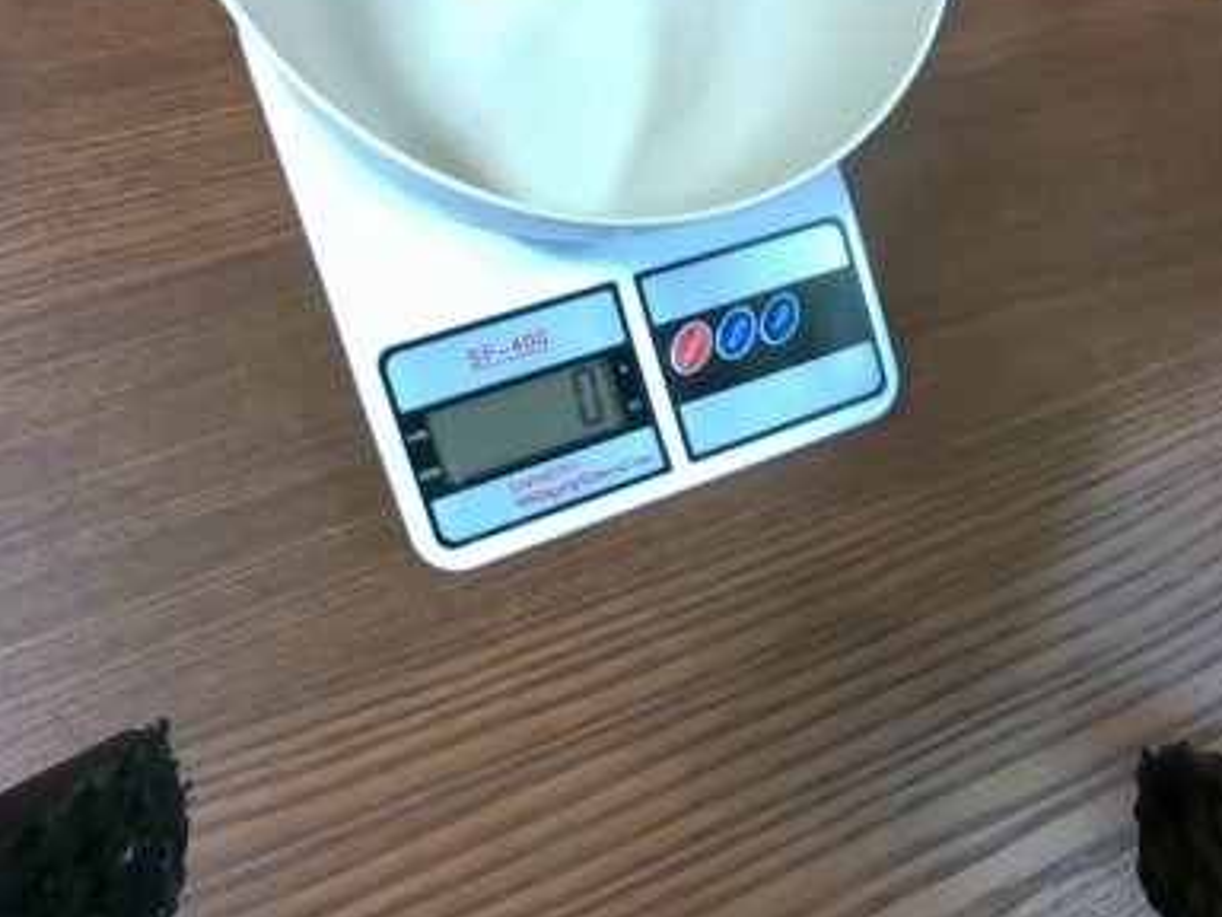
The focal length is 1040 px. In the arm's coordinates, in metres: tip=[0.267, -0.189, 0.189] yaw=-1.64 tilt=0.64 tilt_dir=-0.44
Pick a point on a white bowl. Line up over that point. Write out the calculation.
White bowl: at (574, 14)
Where the gripper would land: (491, 640)
Gap right in the image ≈ 0.012 m
Gap up in the image ≈ 0.167 m
Image right, in the arm's axes = (cos(yaw), sin(yaw)) = (cos(-1.64), sin(-1.64)) = (-0.069, -0.998)
Image up, in the arm's axes = (-sin(yaw), cos(yaw)) = (0.998, -0.069)
Move = gap right · image right + gap up · image up = 0.012 · (-0.069, -0.998) + 0.167 · (0.998, -0.069) = (0.166, -0.023) m
Goal = tip + move = (0.267, -0.189) + (0.166, -0.023) = (0.433, -0.212) m
Length of the move = √(0.166² + (-0.023)²) = 0.168 m
Lined up before the move (within 0.02 m)? 0.168 ≥ 0.02, so no
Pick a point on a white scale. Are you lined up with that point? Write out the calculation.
White scale: at (618, 377)
Where the gripper would land: (491, 640)
Gap right in the image ≈ 0.031 m
Gap up in the image ≈ 0.074 m
Image right, in the arm's axes = (cos(yaw), sin(yaw)) = (cos(-1.64), sin(-1.64)) = (-0.069, -0.998)
Image up, in the arm's axes = (-sin(yaw), cos(yaw)) = (0.998, -0.069)
Move = gap right · image right + gap up · image up = 0.031 · (-0.069, -0.998) + 0.074 · (0.998, -0.069) = (0.072, -0.036) m
Goal = tip + move = (0.267, -0.189) + (0.072, -0.036) = (0.339, -0.225) m
Length of the move = √(0.072² + (-0.036)²) = 0.080 m
Lined up (within 0.02 m)? 0.080 ≥ 0.02, so no
